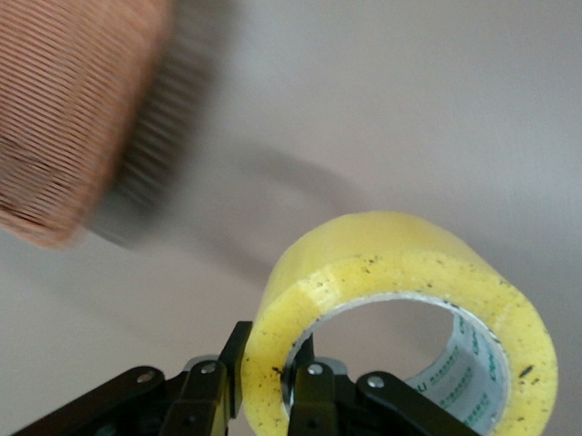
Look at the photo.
How far is the brown basket @ 64,118 away from the spot at pixel 70,233? I need it in inches. Roughly is fine. Return JSON.
Answer: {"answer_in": 4}
Tell me the distance between the camera and the brown basket @ 64,118. I need it in inches. Roughly is fine. Return JSON.
Answer: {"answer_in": 12}
So is the spot at pixel 111,27 further from the camera than 7 in, would you say? Return JSON.
Answer: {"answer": true}
Depth check: is the spot at pixel 455,248 in front of the spot at pixel 44,233 from the camera's point of view? Return JSON.
Answer: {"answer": true}
What's the range from the camera to the spot at pixel 70,233? I need it in inches. Roughly is fine. Return JSON.
Answer: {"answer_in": 11}
Range to the spot at pixel 311,178? I need it in inches. Roughly is fine. Return JSON.
Answer: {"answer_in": 11}
Need depth of the spot at pixel 295,62 from the camera. I need it in inches. Roughly is fine. Return JSON.
Answer: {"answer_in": 10}
What distance is the spot at pixel 340,170 from the camera at? I need it in inches. Roughly is fine. Return JSON.
Answer: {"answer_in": 11}
